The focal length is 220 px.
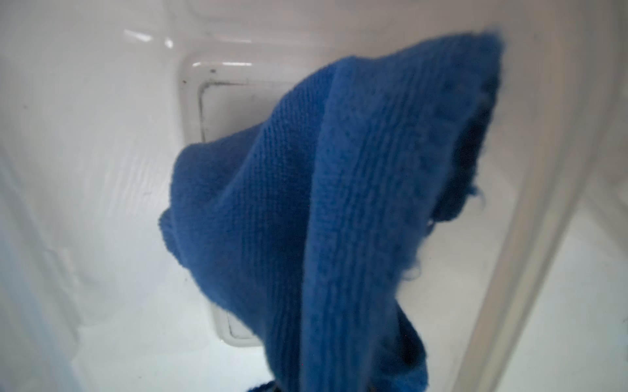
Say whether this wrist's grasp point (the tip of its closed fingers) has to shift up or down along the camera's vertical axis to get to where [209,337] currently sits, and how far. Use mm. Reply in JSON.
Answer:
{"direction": "down", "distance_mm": 34}

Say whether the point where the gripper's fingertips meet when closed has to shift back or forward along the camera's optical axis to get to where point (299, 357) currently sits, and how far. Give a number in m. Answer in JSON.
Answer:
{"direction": "back", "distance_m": 0.043}

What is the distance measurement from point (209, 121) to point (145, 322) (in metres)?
0.116

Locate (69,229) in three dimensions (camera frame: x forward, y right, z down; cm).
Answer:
(10.5, -11.9, 1.7)

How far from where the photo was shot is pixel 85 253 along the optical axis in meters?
0.109

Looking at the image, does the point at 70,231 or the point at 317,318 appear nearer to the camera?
the point at 317,318

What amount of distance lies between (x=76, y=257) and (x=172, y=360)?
0.079 metres

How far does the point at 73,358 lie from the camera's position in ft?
0.418

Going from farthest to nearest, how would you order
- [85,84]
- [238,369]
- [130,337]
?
[238,369] > [130,337] > [85,84]

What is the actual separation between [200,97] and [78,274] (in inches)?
4.24

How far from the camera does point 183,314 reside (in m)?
0.129

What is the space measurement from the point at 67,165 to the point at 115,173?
1.8 cm

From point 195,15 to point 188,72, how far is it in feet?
0.065

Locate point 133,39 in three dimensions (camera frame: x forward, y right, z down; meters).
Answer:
(0.086, -0.073, -0.056)

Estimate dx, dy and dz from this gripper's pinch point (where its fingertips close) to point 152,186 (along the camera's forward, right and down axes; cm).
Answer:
(0.9, -7.9, -5.4)

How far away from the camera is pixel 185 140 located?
9.9cm

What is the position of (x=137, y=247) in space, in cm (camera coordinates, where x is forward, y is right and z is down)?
(11.2, -9.3, 2.6)

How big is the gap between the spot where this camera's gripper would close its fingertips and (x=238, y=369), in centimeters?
9.8

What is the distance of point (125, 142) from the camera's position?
97 mm

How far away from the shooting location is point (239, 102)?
0.320 ft

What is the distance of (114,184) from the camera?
0.332ft

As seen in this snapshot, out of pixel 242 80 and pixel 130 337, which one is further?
pixel 130 337

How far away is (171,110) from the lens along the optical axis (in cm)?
9.5

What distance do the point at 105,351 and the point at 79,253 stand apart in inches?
2.48

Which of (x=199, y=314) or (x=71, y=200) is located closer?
(x=71, y=200)

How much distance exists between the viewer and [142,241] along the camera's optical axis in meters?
0.111

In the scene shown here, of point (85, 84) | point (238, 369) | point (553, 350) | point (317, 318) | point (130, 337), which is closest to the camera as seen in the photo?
point (317, 318)
